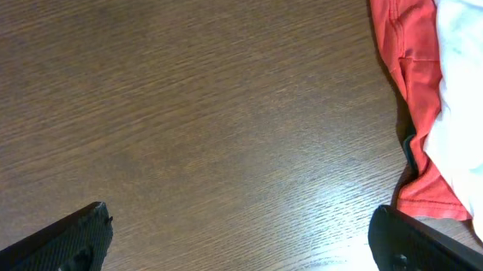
Query: How far should you strafe to line up with the white garment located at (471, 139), in centimeters? No need to be exact. Just the number. Positive means left.
Result: -19
Query: Would the white garment remain out ahead of the end effector after it moves 7 cm forward? Yes or no?
Result: Yes.
